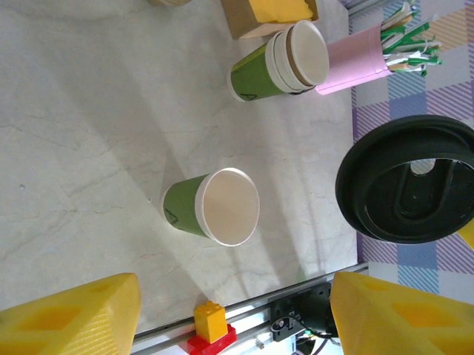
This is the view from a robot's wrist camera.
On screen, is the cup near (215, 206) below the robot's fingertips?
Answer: No.
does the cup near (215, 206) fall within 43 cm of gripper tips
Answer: yes
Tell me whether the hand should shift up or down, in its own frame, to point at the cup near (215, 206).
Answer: You'd move down.
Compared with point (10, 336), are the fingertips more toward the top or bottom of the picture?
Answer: The fingertips are closer to the top edge than point (10, 336).
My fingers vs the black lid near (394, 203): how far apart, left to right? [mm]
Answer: Roughly 95 mm right.
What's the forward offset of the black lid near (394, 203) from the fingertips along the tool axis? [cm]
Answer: Estimated 7.9 cm.
